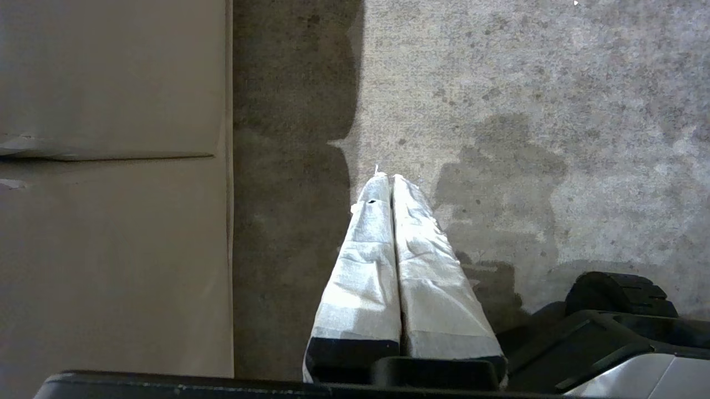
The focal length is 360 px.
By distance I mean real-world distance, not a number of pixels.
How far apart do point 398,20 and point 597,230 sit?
0.412 m

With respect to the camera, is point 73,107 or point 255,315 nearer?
point 73,107

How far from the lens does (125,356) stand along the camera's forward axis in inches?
8.07

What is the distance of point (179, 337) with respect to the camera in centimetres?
26.7

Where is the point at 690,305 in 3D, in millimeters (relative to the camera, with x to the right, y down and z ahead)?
(495, 145, 529)

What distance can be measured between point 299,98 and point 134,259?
1.150 ft

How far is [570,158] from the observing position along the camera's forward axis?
0.506 metres

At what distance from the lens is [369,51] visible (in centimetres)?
49.6

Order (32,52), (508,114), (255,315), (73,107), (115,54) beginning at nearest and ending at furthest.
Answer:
(32,52), (73,107), (115,54), (508,114), (255,315)

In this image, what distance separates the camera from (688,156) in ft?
1.631

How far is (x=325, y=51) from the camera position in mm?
498

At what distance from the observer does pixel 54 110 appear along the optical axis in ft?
0.491

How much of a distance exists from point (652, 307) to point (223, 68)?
53.5 cm

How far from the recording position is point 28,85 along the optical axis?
13.5cm

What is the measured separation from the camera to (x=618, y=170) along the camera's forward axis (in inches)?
19.87

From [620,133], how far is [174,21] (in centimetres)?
55.5

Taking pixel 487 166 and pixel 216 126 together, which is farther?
pixel 487 166

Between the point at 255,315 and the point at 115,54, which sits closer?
the point at 115,54

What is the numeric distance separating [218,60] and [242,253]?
0.307 m

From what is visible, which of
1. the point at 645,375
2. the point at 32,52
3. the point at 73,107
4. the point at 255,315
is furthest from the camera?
the point at 255,315

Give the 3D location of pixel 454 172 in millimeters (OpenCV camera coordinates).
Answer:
(142, -49, 516)

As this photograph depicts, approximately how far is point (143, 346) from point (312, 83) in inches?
15.36

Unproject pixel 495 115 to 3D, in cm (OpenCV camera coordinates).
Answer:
(19.5, -12.8, 50.2)
